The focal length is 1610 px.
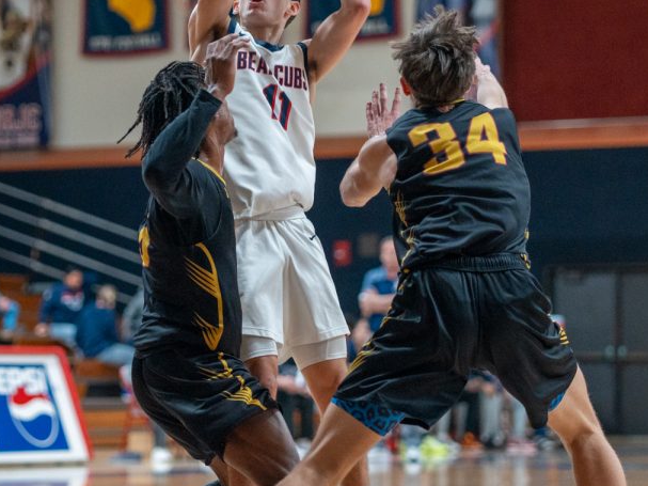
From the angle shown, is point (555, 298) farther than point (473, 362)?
Yes

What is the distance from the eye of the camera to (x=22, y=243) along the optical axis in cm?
2392

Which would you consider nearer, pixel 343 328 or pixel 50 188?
pixel 343 328

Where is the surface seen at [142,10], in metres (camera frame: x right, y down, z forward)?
(-2.62, -3.36, 23.17)

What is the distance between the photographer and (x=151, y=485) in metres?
12.4

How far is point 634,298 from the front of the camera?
21506 mm

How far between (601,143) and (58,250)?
25.7ft

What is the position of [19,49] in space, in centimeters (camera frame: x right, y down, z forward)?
(-451, -286, 2367)

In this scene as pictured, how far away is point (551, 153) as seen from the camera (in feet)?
70.6

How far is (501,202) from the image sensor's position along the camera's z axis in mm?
4607

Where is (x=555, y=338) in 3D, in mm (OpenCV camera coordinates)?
(647, 266, 4524)

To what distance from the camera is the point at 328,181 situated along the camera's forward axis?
74.2 ft

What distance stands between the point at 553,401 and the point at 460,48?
1.06m

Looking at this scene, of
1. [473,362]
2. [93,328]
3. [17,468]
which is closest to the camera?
[473,362]

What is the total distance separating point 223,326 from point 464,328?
0.75 meters

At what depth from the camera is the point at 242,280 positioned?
518 centimetres

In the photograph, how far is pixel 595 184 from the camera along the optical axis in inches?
840

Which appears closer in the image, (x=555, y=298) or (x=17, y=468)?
(x=17, y=468)

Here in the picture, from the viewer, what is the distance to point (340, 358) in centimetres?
537

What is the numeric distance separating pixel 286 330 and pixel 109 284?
709 inches

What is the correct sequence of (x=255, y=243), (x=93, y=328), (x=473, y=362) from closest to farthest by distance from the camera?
(x=473, y=362), (x=255, y=243), (x=93, y=328)

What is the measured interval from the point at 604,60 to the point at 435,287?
17.3 metres

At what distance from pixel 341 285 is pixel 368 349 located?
18048mm
